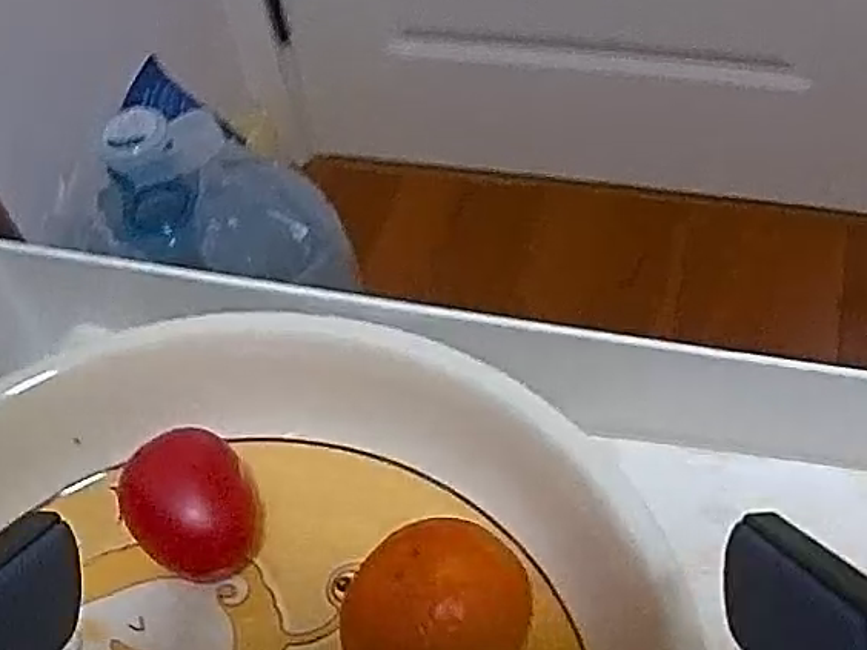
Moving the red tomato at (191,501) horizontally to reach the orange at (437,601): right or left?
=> Right
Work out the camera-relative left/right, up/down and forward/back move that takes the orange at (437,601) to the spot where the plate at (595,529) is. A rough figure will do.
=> Right: 0.03 m, up: 0.01 m, forward: 0.01 m
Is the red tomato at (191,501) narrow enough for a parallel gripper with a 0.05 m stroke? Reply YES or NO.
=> YES
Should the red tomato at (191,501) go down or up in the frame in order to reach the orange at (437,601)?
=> Down
